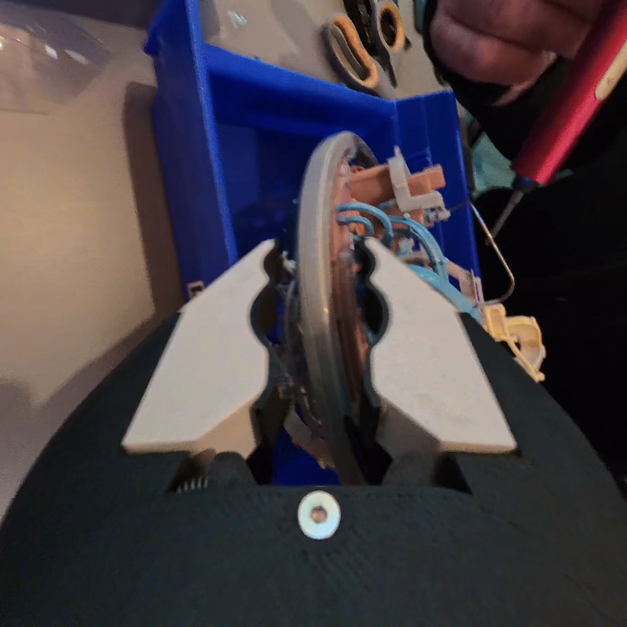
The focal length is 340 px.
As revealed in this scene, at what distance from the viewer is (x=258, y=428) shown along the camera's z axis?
0.07 metres

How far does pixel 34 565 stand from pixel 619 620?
0.254ft

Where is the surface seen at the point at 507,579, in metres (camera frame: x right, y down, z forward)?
(0.024, 0.033, 0.047)

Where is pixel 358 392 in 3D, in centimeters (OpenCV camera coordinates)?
(1.6, 2.7, 12.2)

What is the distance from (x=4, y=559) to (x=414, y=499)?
59 mm

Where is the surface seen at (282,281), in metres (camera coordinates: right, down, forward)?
(-0.012, -0.014, 0.139)

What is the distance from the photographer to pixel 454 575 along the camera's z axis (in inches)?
1.85

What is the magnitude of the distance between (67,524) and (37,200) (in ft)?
0.61

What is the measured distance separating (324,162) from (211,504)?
0.401 ft

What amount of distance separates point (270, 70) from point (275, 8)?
122mm

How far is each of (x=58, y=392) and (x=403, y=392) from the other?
7.50 inches

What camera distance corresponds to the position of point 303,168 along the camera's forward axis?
0.28m

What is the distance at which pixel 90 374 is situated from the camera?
196 mm

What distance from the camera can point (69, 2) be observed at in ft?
0.59

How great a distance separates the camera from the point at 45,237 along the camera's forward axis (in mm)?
180

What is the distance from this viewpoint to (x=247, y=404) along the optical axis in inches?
2.80

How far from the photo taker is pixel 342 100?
24.3 cm

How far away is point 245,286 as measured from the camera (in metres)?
0.10
